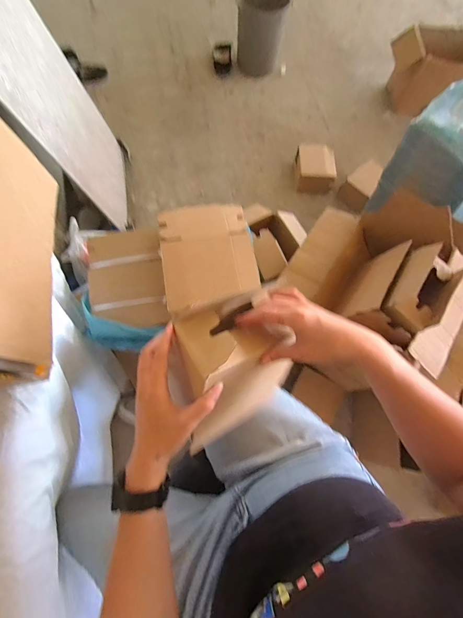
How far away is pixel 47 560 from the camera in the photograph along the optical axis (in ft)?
1.50

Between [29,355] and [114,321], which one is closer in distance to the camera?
[29,355]

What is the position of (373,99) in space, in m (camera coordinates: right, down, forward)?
(0.730, -1.076, 1.546)

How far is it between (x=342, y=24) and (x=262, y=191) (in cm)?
120.9

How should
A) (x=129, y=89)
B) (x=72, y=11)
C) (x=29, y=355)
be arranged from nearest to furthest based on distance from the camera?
1. (x=29, y=355)
2. (x=129, y=89)
3. (x=72, y=11)

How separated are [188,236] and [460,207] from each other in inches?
28.83

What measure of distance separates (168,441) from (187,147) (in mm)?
1393

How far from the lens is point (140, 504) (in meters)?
0.32

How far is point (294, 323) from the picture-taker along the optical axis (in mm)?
348

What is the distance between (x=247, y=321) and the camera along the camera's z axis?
37.9cm

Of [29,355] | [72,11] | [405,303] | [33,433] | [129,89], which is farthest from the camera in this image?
[72,11]

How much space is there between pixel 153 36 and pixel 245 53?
581 millimetres

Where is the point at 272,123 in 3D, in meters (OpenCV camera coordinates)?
(0.207, -0.933, 1.518)

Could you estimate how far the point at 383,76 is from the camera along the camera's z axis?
1.58 m

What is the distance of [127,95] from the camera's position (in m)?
1.48

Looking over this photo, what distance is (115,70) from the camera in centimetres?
156.6

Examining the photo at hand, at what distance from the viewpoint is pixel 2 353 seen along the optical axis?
0.34 meters

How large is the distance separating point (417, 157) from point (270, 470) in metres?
0.88

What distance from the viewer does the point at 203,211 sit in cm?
73.0

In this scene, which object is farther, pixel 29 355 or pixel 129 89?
pixel 129 89

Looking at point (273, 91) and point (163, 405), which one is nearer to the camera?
point (163, 405)

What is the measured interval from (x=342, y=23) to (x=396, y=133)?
0.87 metres

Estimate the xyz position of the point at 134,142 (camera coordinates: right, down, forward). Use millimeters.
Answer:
(-455, -778, 1408)
